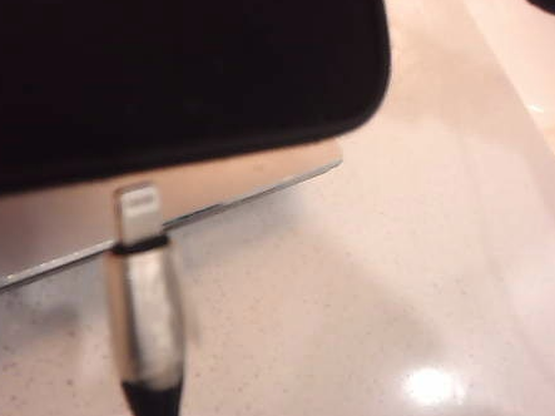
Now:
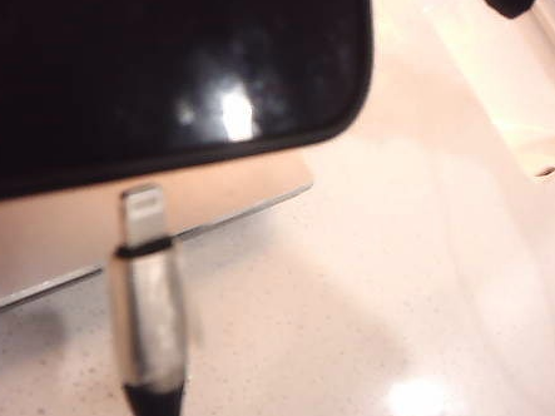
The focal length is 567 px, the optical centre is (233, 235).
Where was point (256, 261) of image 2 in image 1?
[283, 238]
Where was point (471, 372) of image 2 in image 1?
[498, 356]
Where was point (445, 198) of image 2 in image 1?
[474, 179]
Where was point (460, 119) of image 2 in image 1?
[490, 99]
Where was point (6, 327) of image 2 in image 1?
[35, 298]
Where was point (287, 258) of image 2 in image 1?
[314, 236]
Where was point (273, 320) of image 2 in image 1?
[300, 298]
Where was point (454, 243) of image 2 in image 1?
[482, 225]
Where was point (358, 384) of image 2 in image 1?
[385, 364]
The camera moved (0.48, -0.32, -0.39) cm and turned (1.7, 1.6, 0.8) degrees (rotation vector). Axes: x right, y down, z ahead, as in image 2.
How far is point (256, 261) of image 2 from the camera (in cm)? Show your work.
In image 1: (283, 238)
Lens distortion: small
Corrected for the turn = (283, 238) rotated by (-1.7, -1.6, -0.8) degrees = (267, 254)
Disparity in x = 267 − 256 = 11 px
Pixels from centre = 267 − 233 = 34 px
Depth = (focal length × move right − pixels from centre × move ahead) ÷ disparity = (567 × 0.48 − 34 × (-0.39)) ÷ 11 = (272.16 − (-13.26)) ÷ 11 = 285.42 ÷ 11 = 25.9 cm
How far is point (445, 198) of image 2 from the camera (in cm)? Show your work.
In image 1: (474, 179)
Lens distortion: small
Corrected for the turn = (474, 179) rotated by (-1.7, -1.6, -0.8) degrees = (454, 193)
Disparity in x = 454 − 445 = 9 px, too small to triangulate
Depth by eye ≈ 39.6 cm
